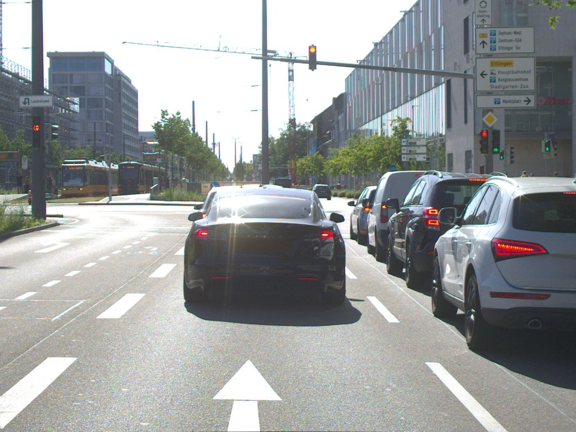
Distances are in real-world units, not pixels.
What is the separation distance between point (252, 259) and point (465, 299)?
2.92 m

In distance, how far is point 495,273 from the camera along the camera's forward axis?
11.0 m

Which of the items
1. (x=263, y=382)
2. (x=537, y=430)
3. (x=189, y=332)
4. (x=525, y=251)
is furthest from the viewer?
(x=189, y=332)

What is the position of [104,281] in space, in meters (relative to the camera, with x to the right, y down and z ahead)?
(-2.71, 0.96, 18.19)

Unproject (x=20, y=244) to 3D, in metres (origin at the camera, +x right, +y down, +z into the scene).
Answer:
(-5.98, 0.63, 27.56)

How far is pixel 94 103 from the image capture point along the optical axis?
4197cm

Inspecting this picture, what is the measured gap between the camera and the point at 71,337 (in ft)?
38.3

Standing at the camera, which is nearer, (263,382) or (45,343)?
(263,382)

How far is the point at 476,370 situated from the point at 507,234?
1396mm

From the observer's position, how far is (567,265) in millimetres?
10656

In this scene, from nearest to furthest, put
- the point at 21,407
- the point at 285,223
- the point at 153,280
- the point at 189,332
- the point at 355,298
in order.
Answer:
1. the point at 21,407
2. the point at 189,332
3. the point at 285,223
4. the point at 355,298
5. the point at 153,280

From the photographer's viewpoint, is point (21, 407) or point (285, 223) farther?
point (285, 223)

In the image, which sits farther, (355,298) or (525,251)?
(355,298)

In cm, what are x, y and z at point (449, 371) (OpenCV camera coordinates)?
(132, 126, 1009)

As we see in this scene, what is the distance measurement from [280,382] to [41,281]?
9570 mm

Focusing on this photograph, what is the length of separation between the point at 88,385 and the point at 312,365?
201 cm

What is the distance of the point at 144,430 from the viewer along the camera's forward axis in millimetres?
7501

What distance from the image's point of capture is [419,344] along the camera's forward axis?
38.0ft

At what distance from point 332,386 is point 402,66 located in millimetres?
33568

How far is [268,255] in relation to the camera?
14.3 metres

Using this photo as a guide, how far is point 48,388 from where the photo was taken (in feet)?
29.2

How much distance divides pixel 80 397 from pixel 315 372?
2.08 m

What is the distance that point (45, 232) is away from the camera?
3275 centimetres
